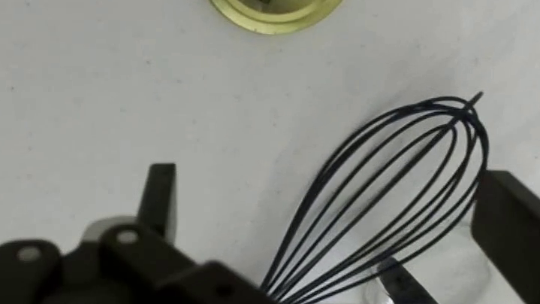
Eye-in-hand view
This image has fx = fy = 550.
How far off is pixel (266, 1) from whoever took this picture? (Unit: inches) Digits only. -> 8.4
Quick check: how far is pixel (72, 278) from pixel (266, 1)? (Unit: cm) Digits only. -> 13.9
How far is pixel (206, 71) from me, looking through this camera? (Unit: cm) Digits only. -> 23.0
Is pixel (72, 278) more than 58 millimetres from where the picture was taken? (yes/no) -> Yes.
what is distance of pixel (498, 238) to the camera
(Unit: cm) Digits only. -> 15.4
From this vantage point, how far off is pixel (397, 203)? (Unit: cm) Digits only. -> 28.9
